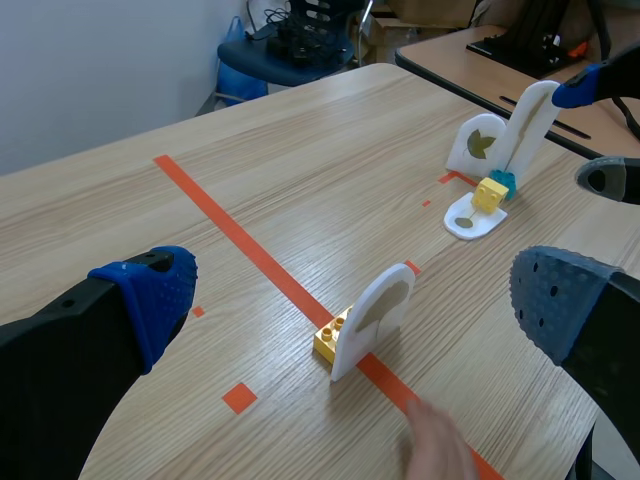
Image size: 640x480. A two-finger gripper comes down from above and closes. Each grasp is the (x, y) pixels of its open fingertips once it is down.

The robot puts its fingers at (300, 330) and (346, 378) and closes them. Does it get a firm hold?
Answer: No

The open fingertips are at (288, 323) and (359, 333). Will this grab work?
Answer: No

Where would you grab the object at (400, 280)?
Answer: [[349, 280], [401, 330]]

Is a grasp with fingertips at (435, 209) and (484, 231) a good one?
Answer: No

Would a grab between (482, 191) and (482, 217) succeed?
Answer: Yes

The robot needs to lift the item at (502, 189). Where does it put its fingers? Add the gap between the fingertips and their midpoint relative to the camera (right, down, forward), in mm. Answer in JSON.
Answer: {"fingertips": [[458, 190], [511, 220]], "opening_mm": 76, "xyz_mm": [205, -55, 500]}

